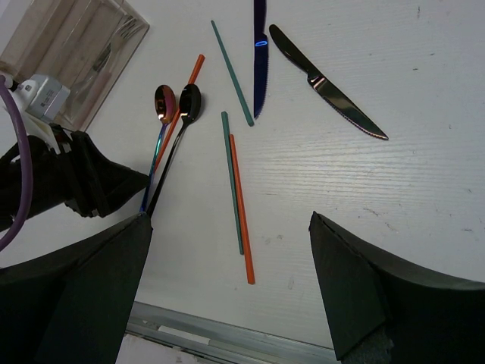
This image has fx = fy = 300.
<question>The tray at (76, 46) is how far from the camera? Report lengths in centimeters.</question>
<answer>56.5</answer>
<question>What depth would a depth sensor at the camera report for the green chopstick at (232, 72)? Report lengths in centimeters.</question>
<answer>40.5</answer>
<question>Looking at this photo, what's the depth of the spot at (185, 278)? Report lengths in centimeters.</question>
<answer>38.0</answer>
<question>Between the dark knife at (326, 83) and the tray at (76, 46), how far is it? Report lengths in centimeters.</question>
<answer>49.5</answer>
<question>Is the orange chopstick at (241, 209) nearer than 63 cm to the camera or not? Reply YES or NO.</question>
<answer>YES.</answer>
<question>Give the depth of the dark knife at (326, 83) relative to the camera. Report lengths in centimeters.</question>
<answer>34.4</answer>
